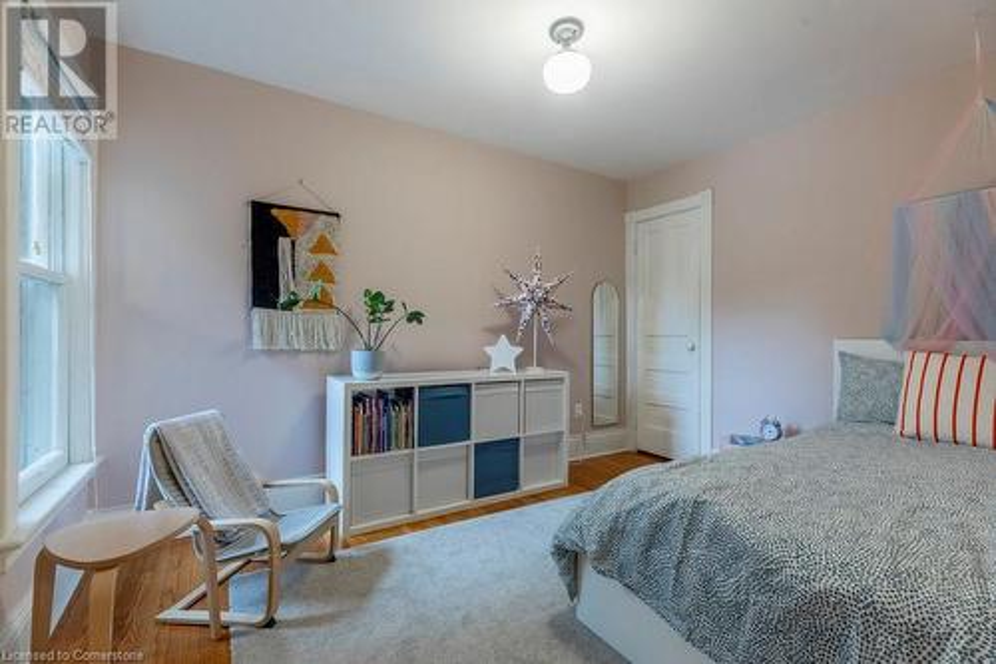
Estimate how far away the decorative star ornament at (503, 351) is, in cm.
315.4
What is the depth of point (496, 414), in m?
2.971
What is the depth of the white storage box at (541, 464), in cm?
323.0
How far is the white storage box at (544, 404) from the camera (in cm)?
317.8
